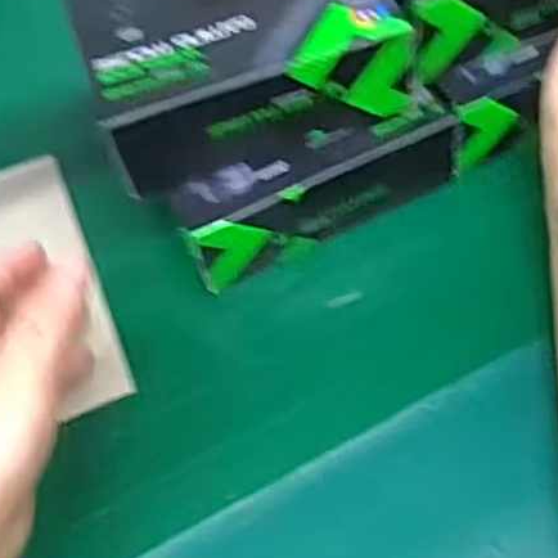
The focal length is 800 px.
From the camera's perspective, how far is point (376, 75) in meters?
0.405

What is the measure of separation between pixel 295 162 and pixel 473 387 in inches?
5.94

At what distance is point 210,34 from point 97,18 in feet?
0.200

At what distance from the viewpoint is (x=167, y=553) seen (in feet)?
1.189

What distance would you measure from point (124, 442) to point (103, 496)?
1.16 inches

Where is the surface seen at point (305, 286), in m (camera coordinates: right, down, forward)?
(0.016, 0.004, 0.473)

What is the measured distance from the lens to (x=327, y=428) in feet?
1.531

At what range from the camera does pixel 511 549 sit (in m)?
0.358

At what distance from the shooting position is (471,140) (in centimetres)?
45.7

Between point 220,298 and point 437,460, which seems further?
point 220,298

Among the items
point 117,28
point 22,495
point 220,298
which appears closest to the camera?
point 22,495

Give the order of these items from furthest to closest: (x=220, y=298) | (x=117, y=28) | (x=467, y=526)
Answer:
(x=220, y=298) → (x=117, y=28) → (x=467, y=526)

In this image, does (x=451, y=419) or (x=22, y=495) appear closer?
(x=22, y=495)

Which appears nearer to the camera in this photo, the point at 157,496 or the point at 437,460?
the point at 437,460

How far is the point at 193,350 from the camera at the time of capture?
0.460 metres

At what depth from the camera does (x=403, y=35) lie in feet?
1.305

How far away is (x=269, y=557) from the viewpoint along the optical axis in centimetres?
36.7

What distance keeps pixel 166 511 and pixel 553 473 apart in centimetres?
20.6

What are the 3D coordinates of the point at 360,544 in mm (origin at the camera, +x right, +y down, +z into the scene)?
(38, 125, 372)

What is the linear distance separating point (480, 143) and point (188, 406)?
0.225 metres

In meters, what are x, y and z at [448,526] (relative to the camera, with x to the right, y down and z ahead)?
(0.080, 0.117, 0.369)

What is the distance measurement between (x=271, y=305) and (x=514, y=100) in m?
0.187

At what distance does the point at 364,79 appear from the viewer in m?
0.406
